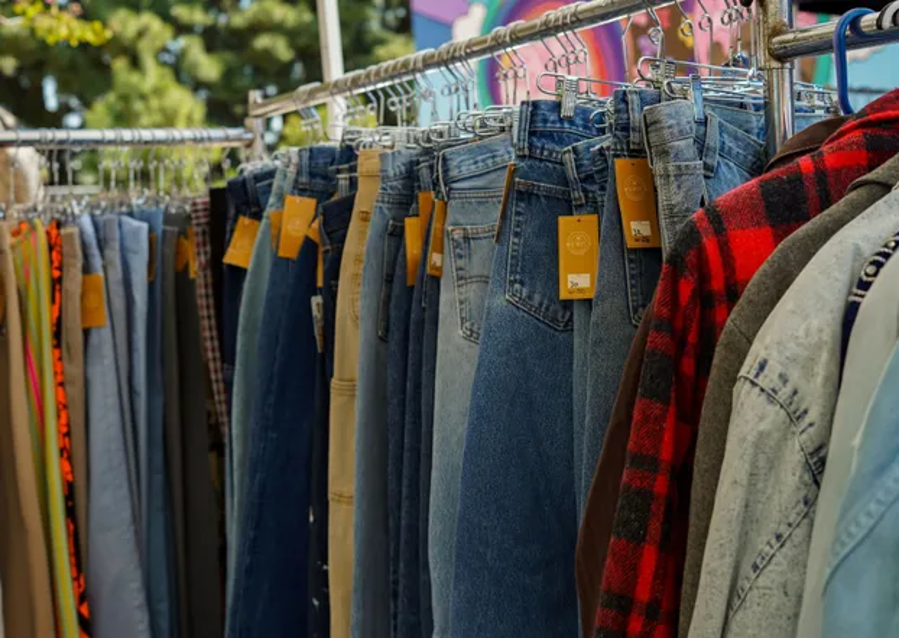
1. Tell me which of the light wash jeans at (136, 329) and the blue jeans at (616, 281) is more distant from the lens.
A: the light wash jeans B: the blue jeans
A
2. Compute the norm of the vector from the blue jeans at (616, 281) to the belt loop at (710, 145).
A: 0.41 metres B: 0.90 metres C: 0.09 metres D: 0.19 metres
D
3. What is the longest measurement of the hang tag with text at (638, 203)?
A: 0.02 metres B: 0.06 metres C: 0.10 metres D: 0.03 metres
C
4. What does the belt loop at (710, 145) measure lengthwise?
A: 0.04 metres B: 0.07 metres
B
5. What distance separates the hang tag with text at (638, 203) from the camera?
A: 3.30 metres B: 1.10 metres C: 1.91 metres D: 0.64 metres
C
